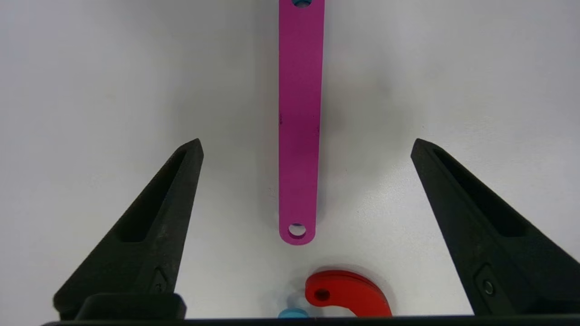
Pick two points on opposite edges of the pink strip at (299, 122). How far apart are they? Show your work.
True size: about 1.9 cm
Opposite edges: (278, 122), (319, 122)
Size in pixels = 319 - 278 = 41 px
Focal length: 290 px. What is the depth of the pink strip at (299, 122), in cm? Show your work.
Distance from the camera = focal length * true size / size in pixels = 290 * 1.9 / 41 = 13.4 cm
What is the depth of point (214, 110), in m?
0.15
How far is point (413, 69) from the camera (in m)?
0.14
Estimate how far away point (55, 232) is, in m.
0.18
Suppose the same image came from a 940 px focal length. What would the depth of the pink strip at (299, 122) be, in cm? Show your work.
Distance from the camera = focal length * true size / size in pixels = 940 * 1.9 / 41 = 43.6 cm
